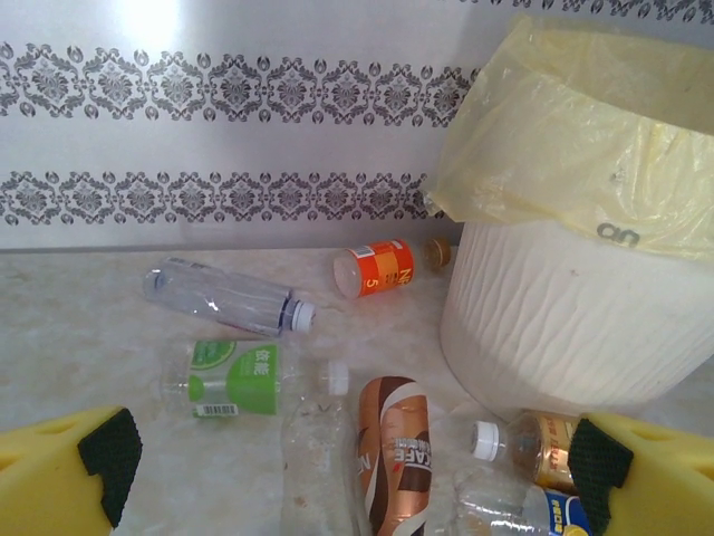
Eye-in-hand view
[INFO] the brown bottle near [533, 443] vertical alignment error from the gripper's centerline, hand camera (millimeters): down by 204
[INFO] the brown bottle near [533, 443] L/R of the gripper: right
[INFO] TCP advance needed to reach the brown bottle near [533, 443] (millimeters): 184
